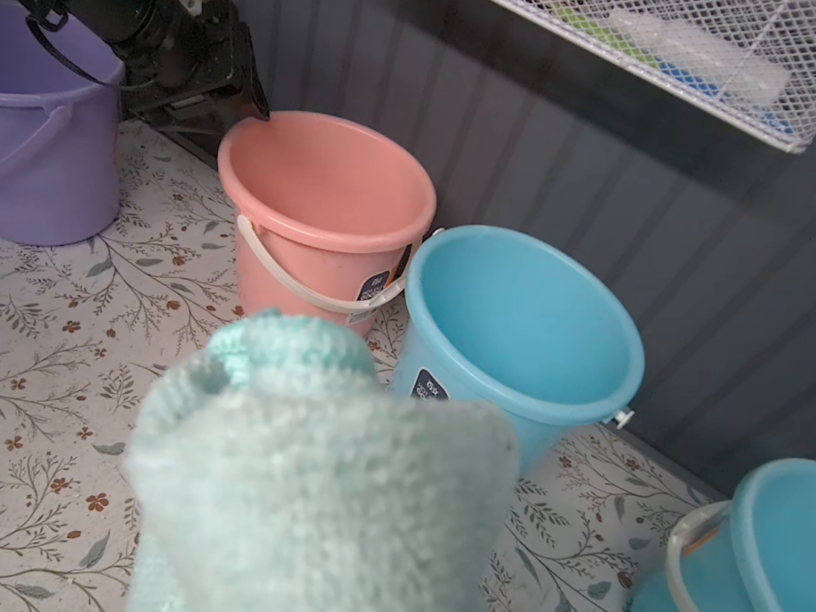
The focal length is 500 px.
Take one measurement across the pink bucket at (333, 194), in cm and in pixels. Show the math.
Physical size ≈ 17.0 cm
Edge pixels: (235, 204), (421, 238)
Size in pixels = √((421 − 235)² + (238 − 204)²) = 189 px
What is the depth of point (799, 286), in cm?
48.3
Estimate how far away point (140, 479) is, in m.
0.06
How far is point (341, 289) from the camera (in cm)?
48.4
